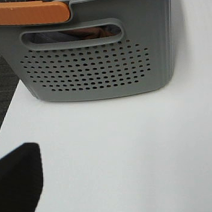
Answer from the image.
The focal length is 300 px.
How far is the grey plastic basket @ (98, 56) from where the picture was taken in meters? Digits only.
Answer:
0.390
The grey plastic basket @ (98, 56), left of the hand or right of it?
Answer:
left
Gripper-frame vertical error to the orange rim grip @ (10, 10) in meters? Digits only. Positive means up.
Answer:
0.033
State whether the orange rim grip @ (10, 10) appears left or right of the gripper.
Answer:
left
How far is it, along the gripper's heading, from the fingertips to the orange rim grip @ (10, 10) in meters? Digits only.
Answer:
0.225
